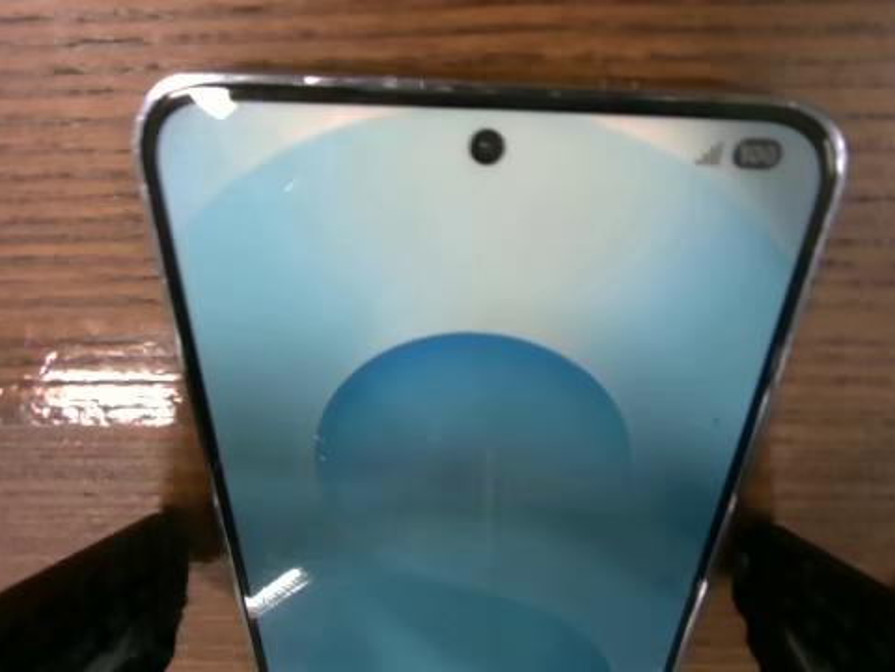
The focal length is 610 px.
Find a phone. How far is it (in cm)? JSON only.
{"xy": [491, 267], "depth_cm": 6.9}
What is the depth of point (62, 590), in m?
0.068
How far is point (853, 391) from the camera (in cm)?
8.1
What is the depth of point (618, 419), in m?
0.078
